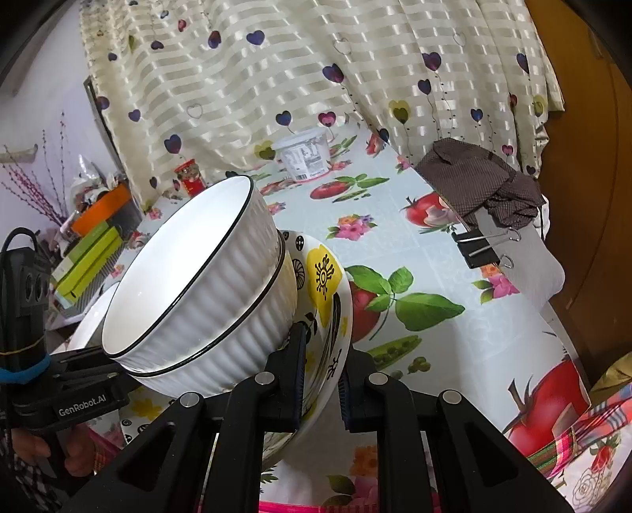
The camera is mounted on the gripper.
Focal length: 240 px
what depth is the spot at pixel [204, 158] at Roughly 0.653 m from the viewpoint.
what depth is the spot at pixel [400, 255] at Roughly 0.219 m from the viewpoint.
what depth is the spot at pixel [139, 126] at Roughly 0.564 m from the viewpoint.
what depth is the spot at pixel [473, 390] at Roughly 0.107 m from the viewpoint.
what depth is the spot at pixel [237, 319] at Roughly 0.094 m from the viewpoint.
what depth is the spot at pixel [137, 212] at Roughly 0.779 m from the viewpoint.
